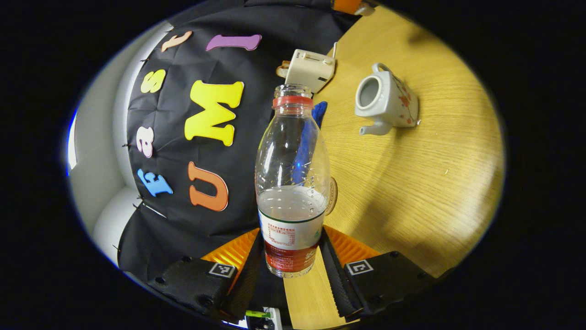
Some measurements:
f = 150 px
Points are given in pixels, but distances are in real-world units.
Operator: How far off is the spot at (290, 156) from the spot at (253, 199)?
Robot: Somewhere around 0.714 m.
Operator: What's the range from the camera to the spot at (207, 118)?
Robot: That's 0.599 m.
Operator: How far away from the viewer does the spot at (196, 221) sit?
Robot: 0.758 m or so.
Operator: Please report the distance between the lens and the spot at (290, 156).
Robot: The spot at (290, 156) sits about 0.096 m away.
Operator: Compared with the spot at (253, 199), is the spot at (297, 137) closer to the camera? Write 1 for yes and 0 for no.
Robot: 1
